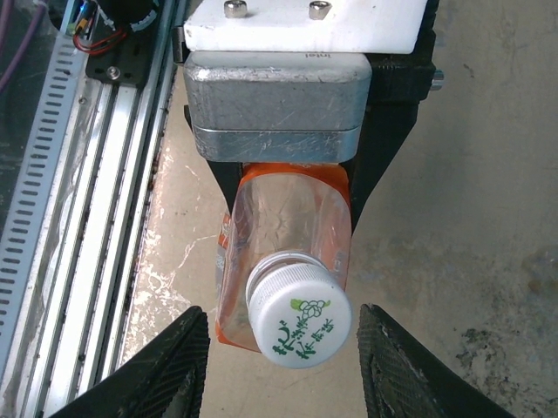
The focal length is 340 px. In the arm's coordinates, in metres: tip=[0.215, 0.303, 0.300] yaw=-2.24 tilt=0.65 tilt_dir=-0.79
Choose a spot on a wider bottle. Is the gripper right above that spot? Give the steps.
Wider bottle: pixel (283, 309)
Going straight down, the gripper lands at: (284, 323)
Gap right in the image ≈ -0.001 m
Gap up in the image ≈ 0.004 m
Image right, in the arm's axes = (cos(yaw), sin(yaw)) = (cos(-2.24), sin(-2.24)) = (-0.620, -0.784)
Image up, in the arm's axes = (-sin(yaw), cos(yaw)) = (0.784, -0.620)
Move = gap right · image right + gap up · image up = -0.001 · (-0.620, -0.784) + 0.004 · (0.784, -0.620) = (0.004, -0.002) m
Goal = tip + move = (0.215, 0.303) + (0.004, -0.002) = (0.219, 0.301) m
Length of the move = √(0.004² + (-0.002)²) = 0.004 m
Lined up (within 0.02 m)? 0.004 < 0.02, so yes
